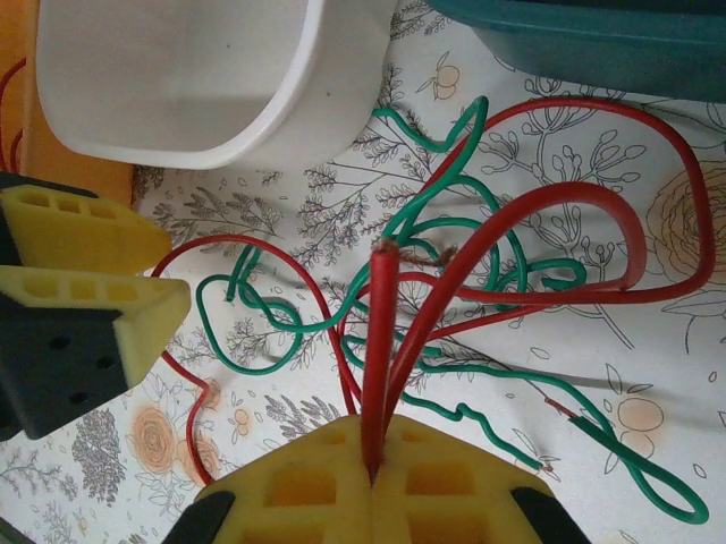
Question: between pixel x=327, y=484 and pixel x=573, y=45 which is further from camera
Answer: Pixel x=573, y=45

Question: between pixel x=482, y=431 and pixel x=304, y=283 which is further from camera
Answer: Pixel x=304, y=283

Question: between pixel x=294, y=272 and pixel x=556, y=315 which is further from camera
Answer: Pixel x=294, y=272

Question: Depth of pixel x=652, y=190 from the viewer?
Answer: 14.2 cm

